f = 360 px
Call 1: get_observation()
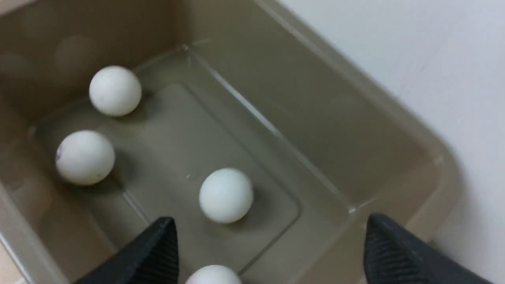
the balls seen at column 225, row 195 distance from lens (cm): 26.4
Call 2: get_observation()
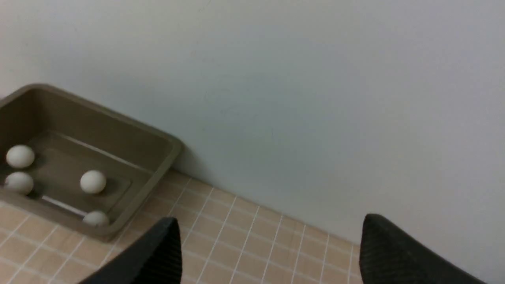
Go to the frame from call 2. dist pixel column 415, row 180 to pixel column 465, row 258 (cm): 20.8
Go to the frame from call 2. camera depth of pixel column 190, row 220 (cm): 63.8
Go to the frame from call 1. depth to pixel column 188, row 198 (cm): 29.3
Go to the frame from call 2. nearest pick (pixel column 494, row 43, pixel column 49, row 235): pixel column 494, row 43
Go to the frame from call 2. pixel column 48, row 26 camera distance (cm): 56.3
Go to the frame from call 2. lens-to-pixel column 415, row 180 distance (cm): 54.7
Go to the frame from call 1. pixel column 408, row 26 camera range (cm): 22.1
